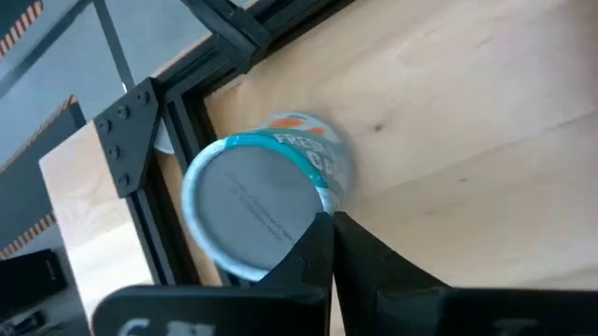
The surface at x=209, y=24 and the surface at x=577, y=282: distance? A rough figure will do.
About 22 cm
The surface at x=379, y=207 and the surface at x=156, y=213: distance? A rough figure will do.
About 15 cm
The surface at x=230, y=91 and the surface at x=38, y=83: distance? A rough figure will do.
About 241 cm
